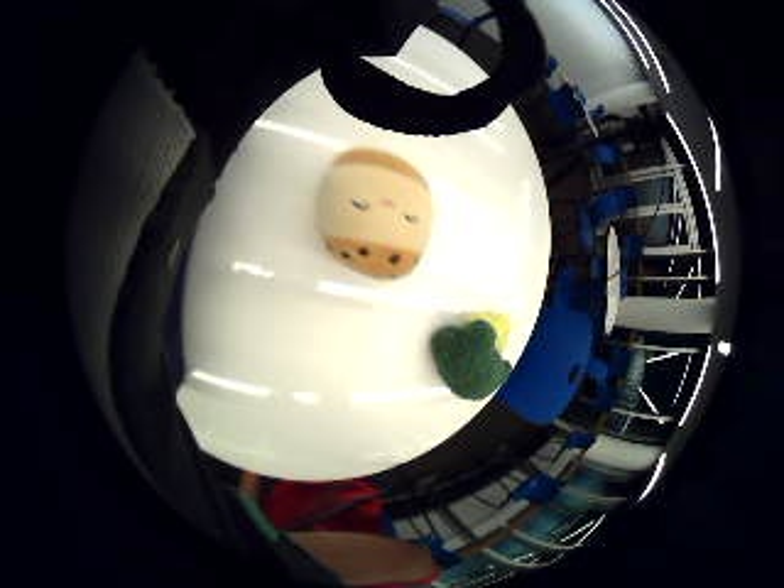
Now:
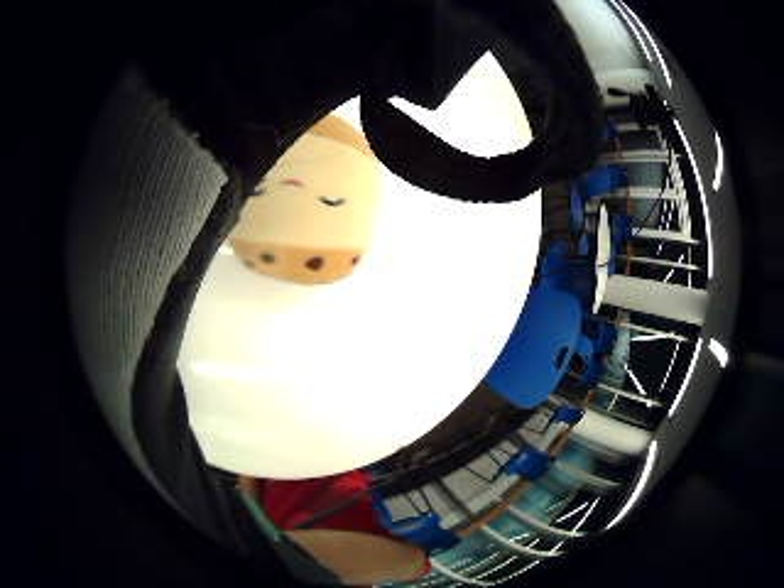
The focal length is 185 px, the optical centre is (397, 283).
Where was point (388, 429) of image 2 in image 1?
[414, 429]
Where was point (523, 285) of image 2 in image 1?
[536, 300]
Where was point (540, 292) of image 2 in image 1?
[554, 311]
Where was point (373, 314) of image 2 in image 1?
[413, 313]
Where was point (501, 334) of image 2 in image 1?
[517, 345]
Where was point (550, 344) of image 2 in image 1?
[563, 362]
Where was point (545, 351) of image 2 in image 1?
[559, 371]
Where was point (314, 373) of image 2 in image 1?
[360, 363]
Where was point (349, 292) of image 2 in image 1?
[396, 293]
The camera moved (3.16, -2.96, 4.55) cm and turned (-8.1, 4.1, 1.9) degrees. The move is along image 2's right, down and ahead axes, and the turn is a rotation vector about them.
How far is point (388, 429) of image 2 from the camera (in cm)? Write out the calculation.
Same point in image 1: (414, 429)
Lens distortion: too large to triangulate
Estimated depth ≈ 24.8 cm
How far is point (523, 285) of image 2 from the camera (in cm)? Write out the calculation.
Same point in image 1: (536, 300)
Lens distortion: too large to triangulate
Estimated depth ≈ 37.1 cm
